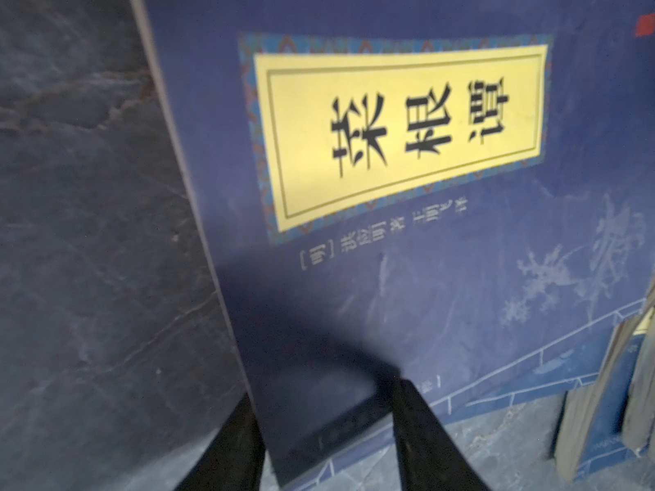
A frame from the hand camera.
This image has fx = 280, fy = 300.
Between the surface at <341, 98> and the surface at <637, 264>, the more distant from the lens is the surface at <637, 264>.
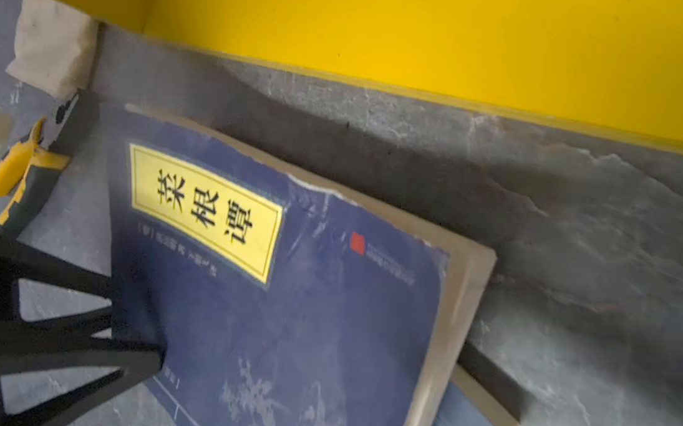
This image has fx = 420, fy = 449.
Between the surface at <587, 4> and the surface at <285, 368>, the more distant from the lens is the surface at <285, 368>.
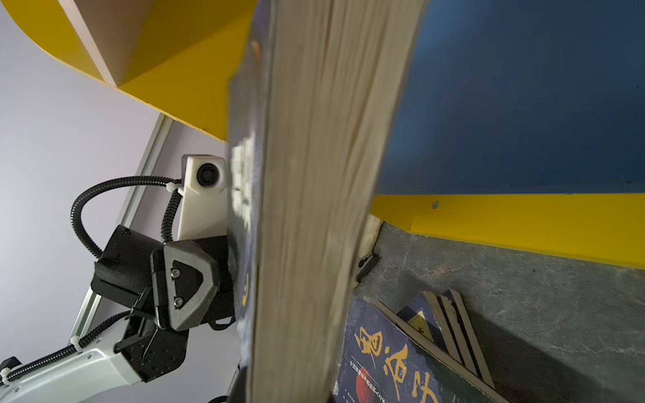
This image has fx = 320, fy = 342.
Between the surface at <113, 80> and the surface at <149, 128>, the more distant from the lens is the surface at <149, 128>.
